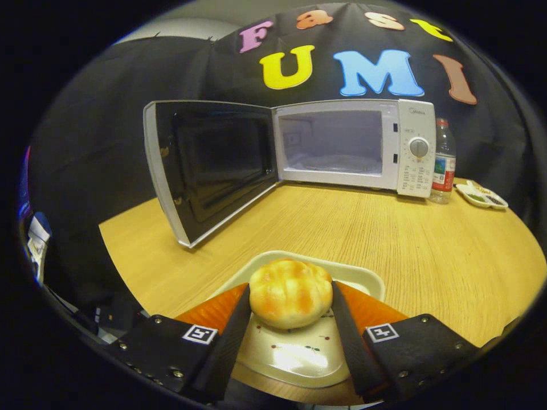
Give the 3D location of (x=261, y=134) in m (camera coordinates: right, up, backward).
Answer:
(-0.031, 0.184, -0.395)

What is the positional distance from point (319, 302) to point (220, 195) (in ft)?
0.83

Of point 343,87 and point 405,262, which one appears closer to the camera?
point 405,262

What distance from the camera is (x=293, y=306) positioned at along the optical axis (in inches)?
4.14

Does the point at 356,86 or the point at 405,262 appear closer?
the point at 405,262

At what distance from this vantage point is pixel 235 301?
11.0 cm

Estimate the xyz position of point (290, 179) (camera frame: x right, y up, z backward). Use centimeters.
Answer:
(4.7, 8.2, -50.5)

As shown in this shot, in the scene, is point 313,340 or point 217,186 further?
point 217,186

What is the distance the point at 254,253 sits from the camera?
25.6cm

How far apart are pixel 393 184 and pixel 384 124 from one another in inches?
6.16

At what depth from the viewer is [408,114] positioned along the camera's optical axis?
246 millimetres

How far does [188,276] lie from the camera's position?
218 millimetres

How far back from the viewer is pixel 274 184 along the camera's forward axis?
1.619ft

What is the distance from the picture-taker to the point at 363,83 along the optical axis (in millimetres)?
509

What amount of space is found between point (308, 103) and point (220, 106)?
215mm

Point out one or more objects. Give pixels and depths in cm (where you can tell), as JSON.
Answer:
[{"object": "small white dish", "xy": [482, 196]}, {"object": "cream plate", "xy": [299, 356]}, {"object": "white microwave", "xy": [356, 145], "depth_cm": 39.0}, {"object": "plastic water bottle", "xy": [443, 162]}, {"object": "golden bread bun", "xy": [289, 291], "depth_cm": 11.1}]

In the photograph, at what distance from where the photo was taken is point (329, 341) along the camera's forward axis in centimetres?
10.4

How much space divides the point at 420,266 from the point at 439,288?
4.7 centimetres
